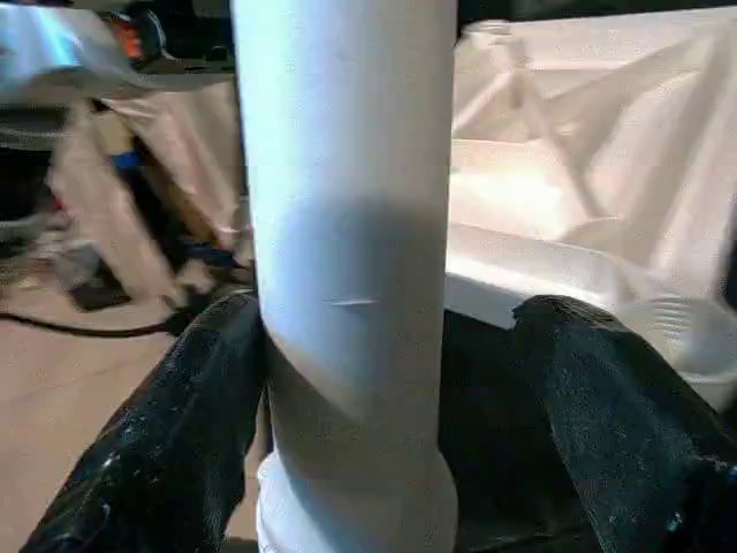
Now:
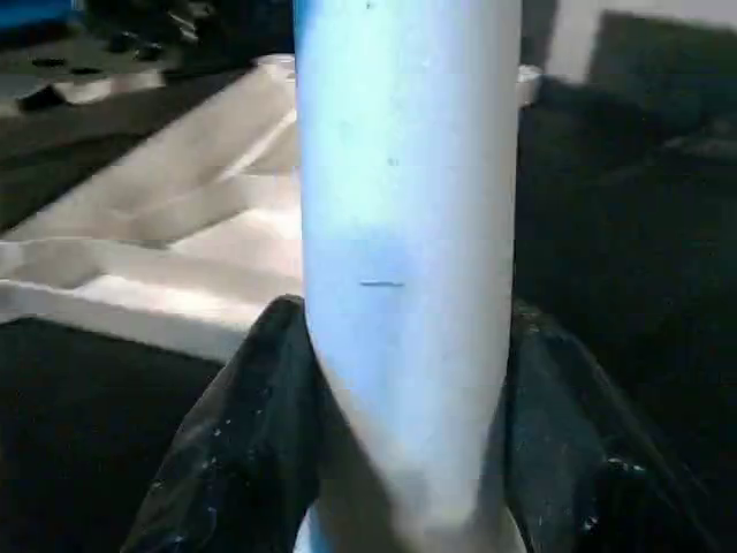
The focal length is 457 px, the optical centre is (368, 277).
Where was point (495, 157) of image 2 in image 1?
moved
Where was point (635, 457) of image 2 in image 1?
on the gripper
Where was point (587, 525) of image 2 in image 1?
on the gripper
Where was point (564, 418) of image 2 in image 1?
on the gripper
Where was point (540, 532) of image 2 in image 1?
on the gripper
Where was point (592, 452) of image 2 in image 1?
on the gripper
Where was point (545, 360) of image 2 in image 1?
on the gripper
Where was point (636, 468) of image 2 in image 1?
on the gripper
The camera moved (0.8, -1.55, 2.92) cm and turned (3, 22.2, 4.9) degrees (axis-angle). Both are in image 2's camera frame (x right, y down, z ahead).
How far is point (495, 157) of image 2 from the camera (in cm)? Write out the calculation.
Match in image 1: it moved, so can't triangulate
Depth by eye ≈ 8.0 cm
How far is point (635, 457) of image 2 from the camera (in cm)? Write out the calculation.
Match in image 1: it moves with the camera, so can't triangulate
Depth by eye ≈ 5.8 cm
